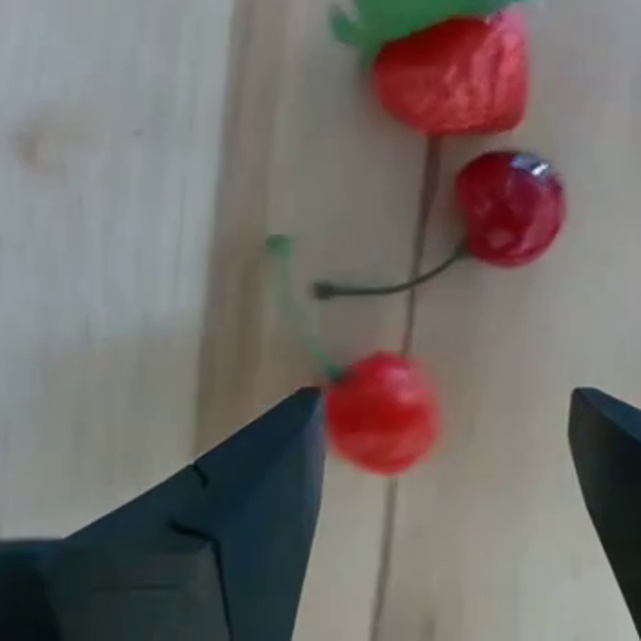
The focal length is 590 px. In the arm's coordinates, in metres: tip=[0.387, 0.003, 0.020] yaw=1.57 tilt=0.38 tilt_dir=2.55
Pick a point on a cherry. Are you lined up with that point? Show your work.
Cherry: pixel (380, 411)
Going straight down, the gripper lands at: (434, 390)
Error right in the image ≈ -0.014 m
Error up in the image ≈ -0.003 m
Image right, in the arm's axes = (cos(yaw), sin(yaw)) = (cos(1.57), sin(1.57)) = (0.001, 1.000)
Image up, in the arm's axes = (-sin(yaw), cos(yaw)) = (-1.000, 0.001)
Move = error right × image right + error up × image up = -0.014 × (0.001, 1.000) + (-0.003) × (-1.000, 0.001) = (0.003, -0.014) m
Goal = tip + move = (0.387, 0.003) + (0.003, -0.014) = (0.390, -0.011) m
Length of the move = √(0.003² + (-0.014)²) = 0.014 m
Lined up (within 0.02 m)? 0.014 < 0.02, so yes
